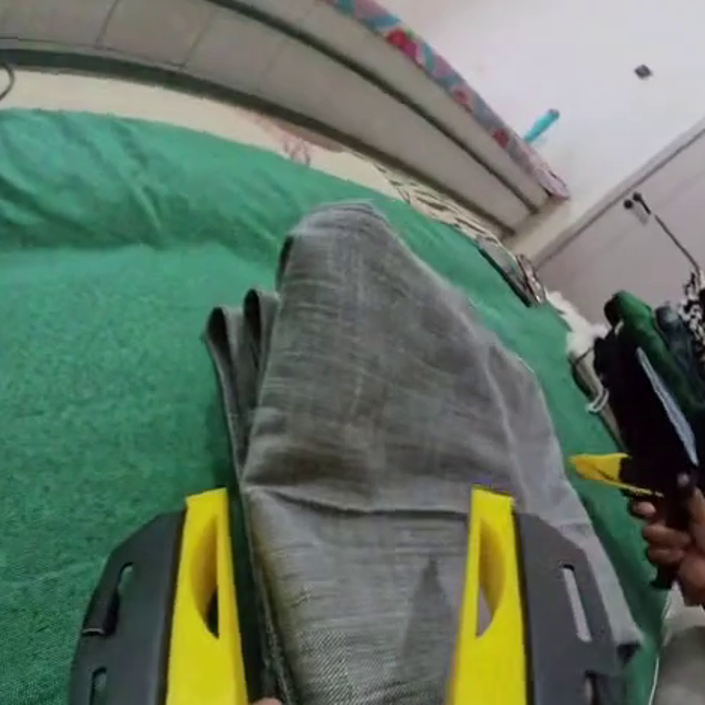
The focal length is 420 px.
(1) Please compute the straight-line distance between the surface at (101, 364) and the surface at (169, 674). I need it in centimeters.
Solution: 15.0 cm.
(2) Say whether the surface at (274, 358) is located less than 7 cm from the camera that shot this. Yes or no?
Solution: No.
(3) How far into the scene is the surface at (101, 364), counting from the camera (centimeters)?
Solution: 17.2 cm.
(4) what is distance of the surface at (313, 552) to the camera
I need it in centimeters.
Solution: 12.8 cm.
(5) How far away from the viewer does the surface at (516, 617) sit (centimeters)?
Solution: 6.9 cm.
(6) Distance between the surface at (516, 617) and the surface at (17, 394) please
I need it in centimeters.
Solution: 18.4 cm.
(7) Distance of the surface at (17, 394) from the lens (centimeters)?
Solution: 13.8 cm.
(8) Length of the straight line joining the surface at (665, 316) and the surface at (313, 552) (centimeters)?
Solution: 77.4 cm.
